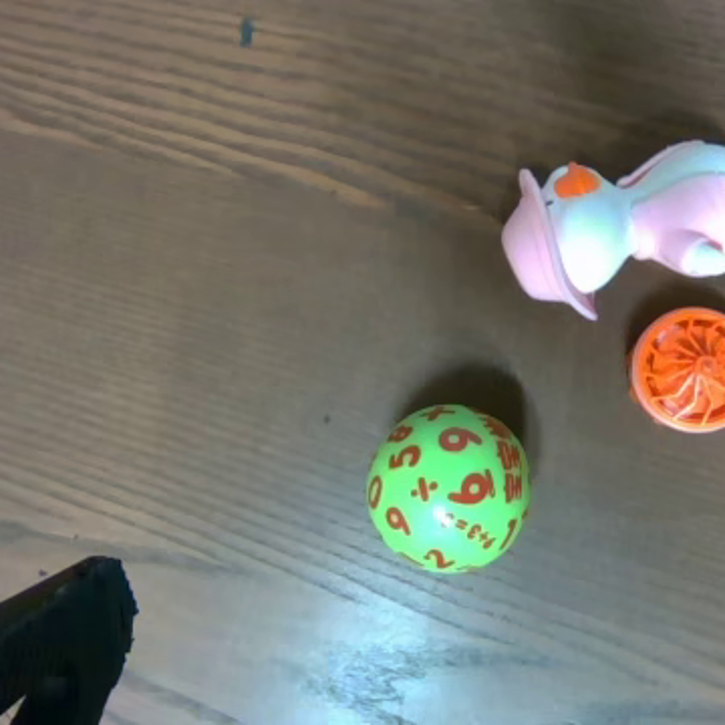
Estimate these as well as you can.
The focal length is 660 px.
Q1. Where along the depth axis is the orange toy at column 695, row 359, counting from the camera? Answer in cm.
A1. 26.9 centimetres.

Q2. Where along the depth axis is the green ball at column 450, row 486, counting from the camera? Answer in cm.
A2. 23.5 centimetres.

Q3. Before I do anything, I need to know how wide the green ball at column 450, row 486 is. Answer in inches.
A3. 2.4 inches.

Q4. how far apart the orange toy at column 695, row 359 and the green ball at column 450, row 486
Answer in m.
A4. 0.117 metres.

